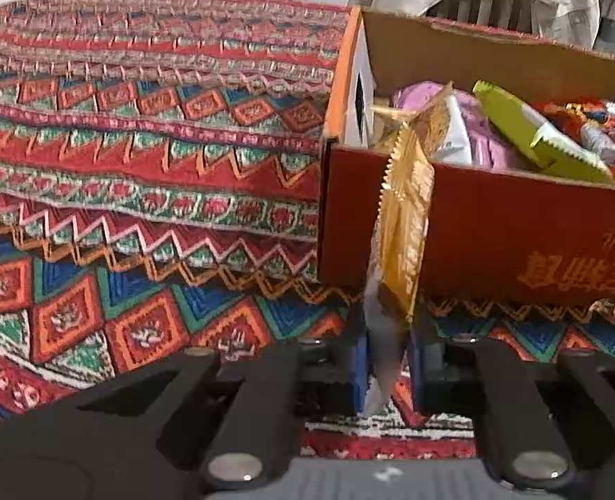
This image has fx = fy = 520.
Estimate depth: the spot at pixel x=338, y=438. Answer in a sentence. -> It's roughly 17.3 cm from the lens.
Please report the distance between the lens and the spot at pixel x=49, y=81. Tell me briefly. -> Somewhere near 38.4 cm.
how about the spot at pixel x=156, y=406, is it farther than 14 cm from the camera -> no
How far does the camera sit from the spot at pixel x=332, y=91? Tell me briefly. -> 21.9 cm, roughly.
What is the distance between the spot at pixel x=49, y=81 and the spot at pixel x=156, y=406, measured point to point? Tell me briefly. -> About 39.7 cm.
Report the depth value at the spot at pixel x=281, y=80. Answer in a sentence. -> Its depth is about 41.0 cm.
